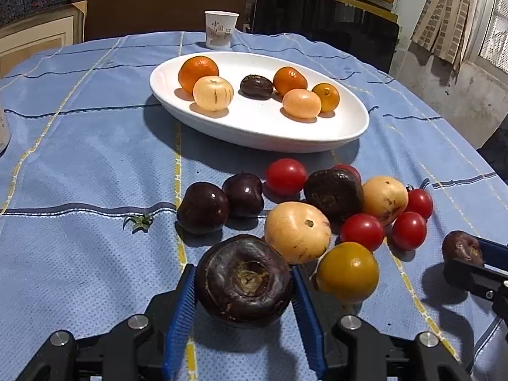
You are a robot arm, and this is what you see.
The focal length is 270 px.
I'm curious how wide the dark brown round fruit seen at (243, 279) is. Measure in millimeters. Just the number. 41
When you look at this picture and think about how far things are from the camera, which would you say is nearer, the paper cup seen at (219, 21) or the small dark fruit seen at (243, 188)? small dark fruit
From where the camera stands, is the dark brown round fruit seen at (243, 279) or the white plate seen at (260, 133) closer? dark brown round fruit
